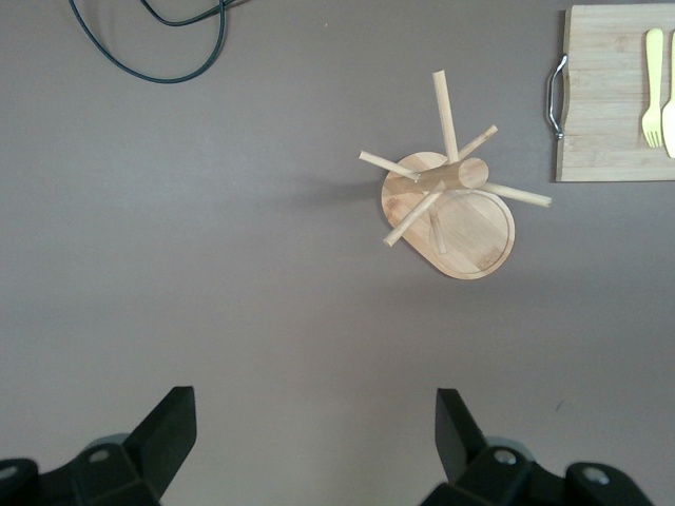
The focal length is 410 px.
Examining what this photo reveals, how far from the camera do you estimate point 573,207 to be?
0.61 metres

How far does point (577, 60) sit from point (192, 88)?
547 mm

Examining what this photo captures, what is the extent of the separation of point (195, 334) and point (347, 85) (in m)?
0.44

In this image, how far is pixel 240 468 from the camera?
67.4 cm

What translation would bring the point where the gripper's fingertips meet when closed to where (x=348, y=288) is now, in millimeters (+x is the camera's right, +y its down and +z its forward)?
(22, -15, 466)

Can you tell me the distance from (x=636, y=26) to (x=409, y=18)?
0.31 meters

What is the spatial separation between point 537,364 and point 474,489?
640 mm

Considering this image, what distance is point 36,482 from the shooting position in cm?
10.2

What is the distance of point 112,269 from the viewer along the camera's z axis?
623 mm

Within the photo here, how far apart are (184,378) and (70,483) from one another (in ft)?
1.96

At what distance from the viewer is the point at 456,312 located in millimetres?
637

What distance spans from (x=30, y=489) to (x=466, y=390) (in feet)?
2.11

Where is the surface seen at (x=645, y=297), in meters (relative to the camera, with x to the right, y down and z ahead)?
(0.479, 0.063, 0.635)

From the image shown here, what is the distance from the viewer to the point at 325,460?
26.47 inches

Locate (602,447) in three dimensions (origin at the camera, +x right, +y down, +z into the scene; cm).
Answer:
(43.4, 31.5, 67.2)

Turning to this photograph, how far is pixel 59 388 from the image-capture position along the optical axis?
0.65 metres

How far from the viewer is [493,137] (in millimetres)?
599

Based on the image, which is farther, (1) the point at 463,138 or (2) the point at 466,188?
(1) the point at 463,138

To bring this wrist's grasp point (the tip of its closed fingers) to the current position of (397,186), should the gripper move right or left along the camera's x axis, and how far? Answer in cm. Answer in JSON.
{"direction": "right", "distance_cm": 9.2}

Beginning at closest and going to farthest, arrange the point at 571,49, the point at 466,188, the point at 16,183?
the point at 466,188
the point at 571,49
the point at 16,183

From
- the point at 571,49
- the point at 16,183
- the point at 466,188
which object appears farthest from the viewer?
the point at 16,183

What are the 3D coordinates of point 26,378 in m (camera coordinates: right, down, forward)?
(-0.501, 0.194, 0.647)

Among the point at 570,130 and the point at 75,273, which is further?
the point at 75,273

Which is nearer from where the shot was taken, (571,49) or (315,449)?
(571,49)

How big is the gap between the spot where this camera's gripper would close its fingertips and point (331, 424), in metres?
0.54

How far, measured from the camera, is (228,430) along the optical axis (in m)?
0.66

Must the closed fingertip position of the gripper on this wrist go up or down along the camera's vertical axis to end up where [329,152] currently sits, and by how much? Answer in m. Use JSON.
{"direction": "up", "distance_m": 0.217}
